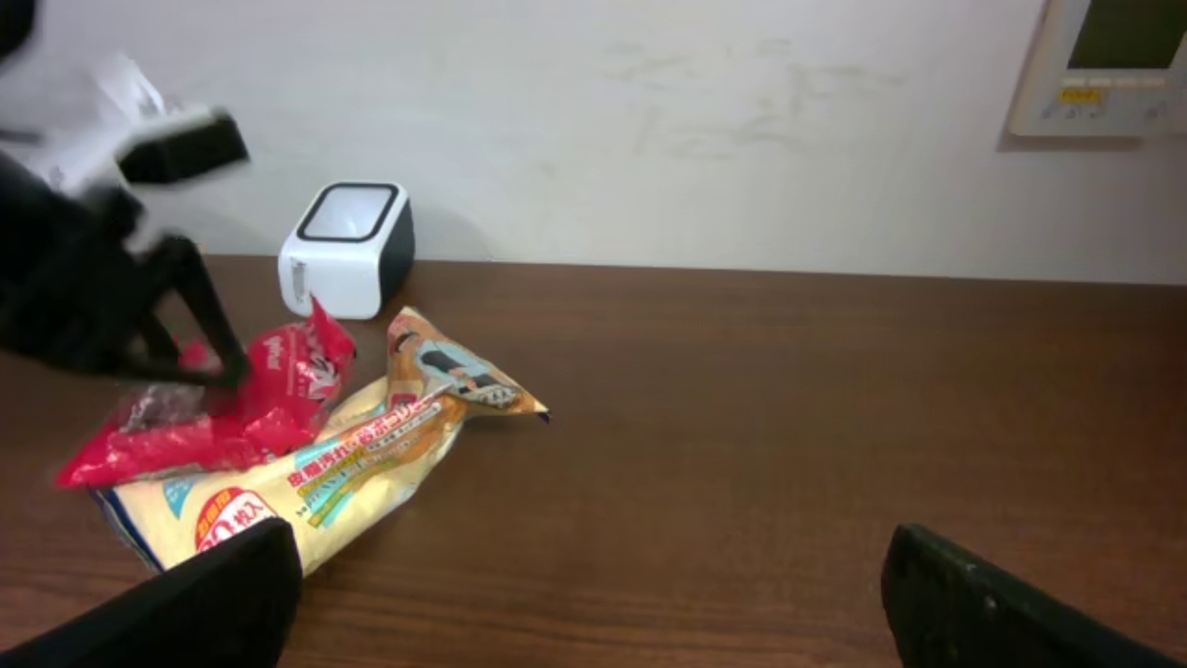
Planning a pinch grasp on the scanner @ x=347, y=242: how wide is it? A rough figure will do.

12 cm

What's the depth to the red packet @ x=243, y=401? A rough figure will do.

32 cm

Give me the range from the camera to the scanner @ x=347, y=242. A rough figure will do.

50 cm

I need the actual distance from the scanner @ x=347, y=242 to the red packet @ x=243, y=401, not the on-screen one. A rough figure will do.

21 cm

